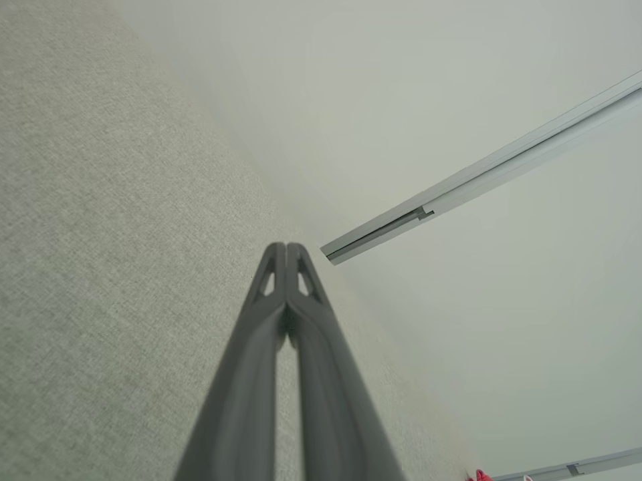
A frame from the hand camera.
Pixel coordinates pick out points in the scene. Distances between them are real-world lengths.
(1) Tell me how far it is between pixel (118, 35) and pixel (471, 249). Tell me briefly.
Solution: About 0.745 metres.
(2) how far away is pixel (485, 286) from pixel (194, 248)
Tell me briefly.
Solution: 0.754 metres
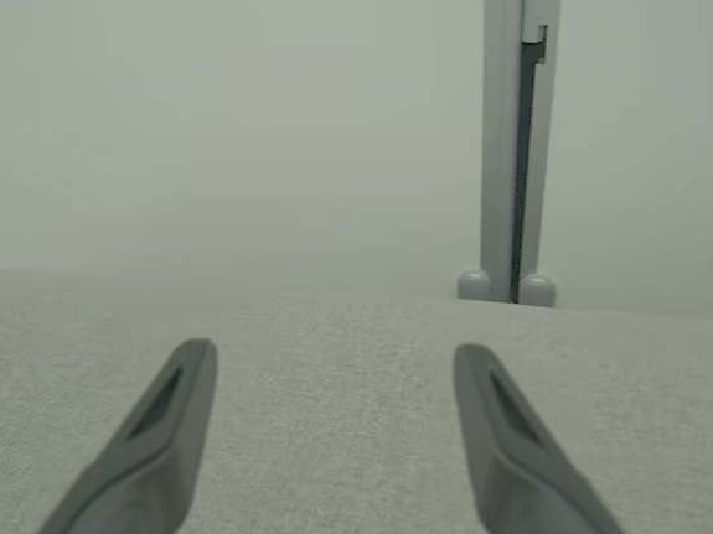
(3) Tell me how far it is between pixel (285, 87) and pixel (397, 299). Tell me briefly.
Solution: About 0.351 metres.
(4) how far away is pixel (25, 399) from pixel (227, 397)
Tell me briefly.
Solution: 0.125 metres
